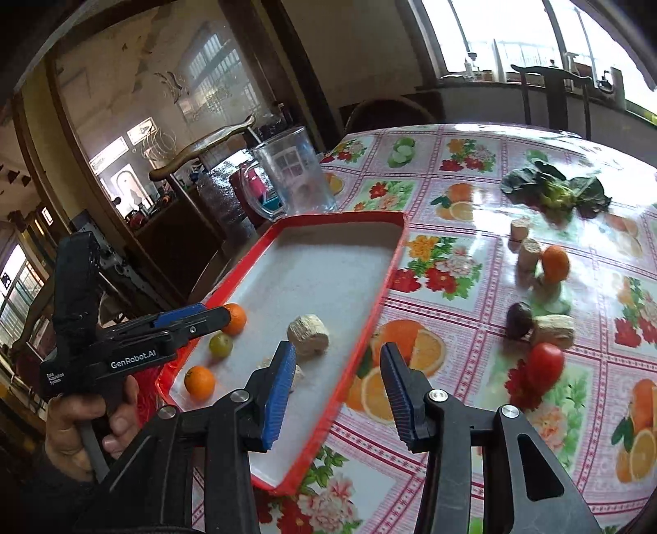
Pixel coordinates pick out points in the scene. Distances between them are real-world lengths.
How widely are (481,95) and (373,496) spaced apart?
167.0cm

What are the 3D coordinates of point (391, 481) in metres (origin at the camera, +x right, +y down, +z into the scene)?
(0.037, 0.130, 0.125)

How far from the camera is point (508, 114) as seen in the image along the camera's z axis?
0.91m

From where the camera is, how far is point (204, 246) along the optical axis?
111.5 centimetres

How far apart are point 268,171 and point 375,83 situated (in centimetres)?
157.3

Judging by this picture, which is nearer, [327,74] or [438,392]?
[438,392]

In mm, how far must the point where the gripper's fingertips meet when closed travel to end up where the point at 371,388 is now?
74

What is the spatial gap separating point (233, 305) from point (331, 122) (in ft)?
5.81

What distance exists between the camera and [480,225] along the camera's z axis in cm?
26.1

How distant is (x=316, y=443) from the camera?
0.474 feet

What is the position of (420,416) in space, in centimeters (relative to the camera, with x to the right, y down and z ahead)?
(2.8, 4.3, 7.0)

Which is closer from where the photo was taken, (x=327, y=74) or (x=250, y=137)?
(x=250, y=137)

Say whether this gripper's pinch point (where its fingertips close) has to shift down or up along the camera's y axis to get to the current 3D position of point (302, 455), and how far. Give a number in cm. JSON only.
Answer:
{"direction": "down", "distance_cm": 7.4}

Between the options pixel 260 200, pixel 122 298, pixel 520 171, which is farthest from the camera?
pixel 122 298

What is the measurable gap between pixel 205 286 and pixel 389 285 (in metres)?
0.38

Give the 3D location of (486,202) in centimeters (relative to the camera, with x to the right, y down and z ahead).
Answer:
(20.3, -10.7, 28.2)

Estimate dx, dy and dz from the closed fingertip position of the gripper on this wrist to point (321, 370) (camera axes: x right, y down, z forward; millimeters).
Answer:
(-12, 38, 77)

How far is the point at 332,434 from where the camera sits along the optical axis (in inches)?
6.44

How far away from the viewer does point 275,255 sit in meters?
0.36

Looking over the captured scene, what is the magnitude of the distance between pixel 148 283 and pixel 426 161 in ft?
4.21

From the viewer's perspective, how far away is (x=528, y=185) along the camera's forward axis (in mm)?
247

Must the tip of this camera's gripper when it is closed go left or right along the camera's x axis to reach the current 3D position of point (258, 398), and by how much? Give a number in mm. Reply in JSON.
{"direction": "left", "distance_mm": 27}

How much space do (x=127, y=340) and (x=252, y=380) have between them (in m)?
0.10

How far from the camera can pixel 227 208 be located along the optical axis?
733 mm

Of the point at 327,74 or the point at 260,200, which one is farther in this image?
the point at 327,74

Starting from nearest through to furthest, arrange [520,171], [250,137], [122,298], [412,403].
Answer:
[412,403]
[520,171]
[122,298]
[250,137]

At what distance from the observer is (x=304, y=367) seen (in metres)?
0.21
